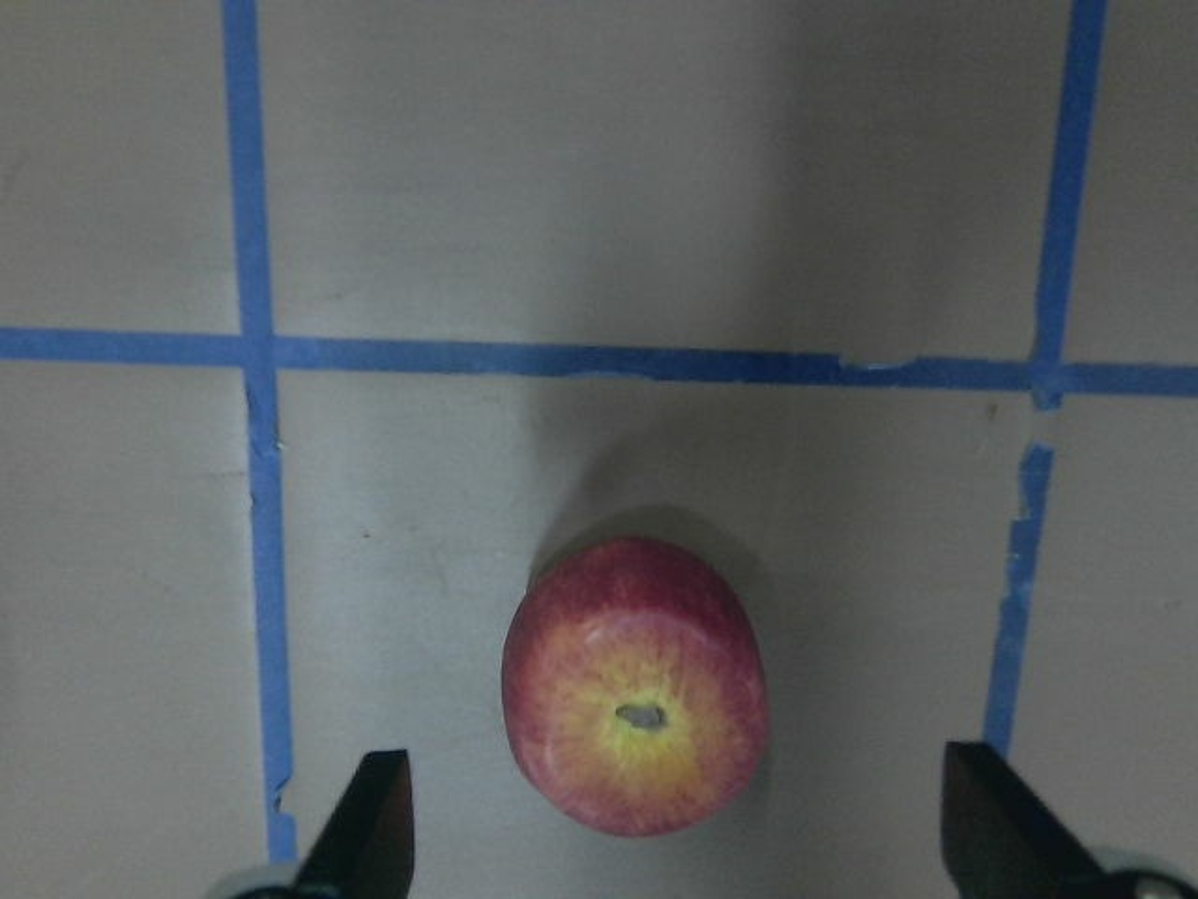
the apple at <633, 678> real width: 2.7 in
